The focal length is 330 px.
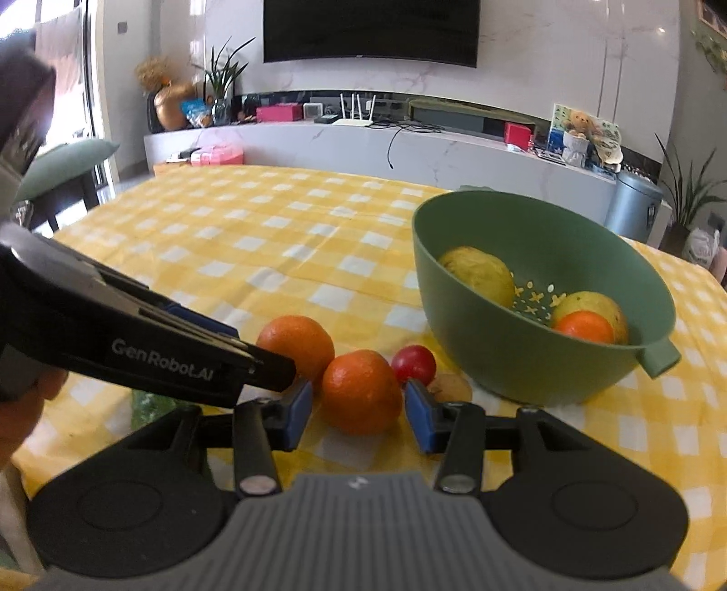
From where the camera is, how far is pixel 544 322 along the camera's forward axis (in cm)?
25.9

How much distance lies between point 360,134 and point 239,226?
1403 millimetres

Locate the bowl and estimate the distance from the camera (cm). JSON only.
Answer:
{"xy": [500, 352], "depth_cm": 15.7}

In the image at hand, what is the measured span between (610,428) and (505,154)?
60.38 inches

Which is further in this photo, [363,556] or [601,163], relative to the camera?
[601,163]

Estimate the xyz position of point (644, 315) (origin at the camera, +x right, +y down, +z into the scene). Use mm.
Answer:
(204, 7, 179)

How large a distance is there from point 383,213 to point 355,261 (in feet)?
0.397

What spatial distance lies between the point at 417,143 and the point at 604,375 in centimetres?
159.1

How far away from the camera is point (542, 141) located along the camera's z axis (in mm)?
1480

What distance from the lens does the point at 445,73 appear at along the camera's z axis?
1.433 meters

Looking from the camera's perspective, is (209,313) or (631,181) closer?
(209,313)

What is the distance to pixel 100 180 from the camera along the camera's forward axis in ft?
6.614

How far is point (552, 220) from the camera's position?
26.3 cm

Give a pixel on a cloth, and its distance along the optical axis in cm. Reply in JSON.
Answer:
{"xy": [303, 292], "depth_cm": 27.8}

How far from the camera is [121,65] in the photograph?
1578 millimetres

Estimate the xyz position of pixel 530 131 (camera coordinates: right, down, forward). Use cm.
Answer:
(86.9, -88.3, 140.0)

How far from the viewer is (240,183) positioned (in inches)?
19.86

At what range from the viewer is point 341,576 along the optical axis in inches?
1.39

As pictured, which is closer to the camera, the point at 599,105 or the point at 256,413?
the point at 256,413
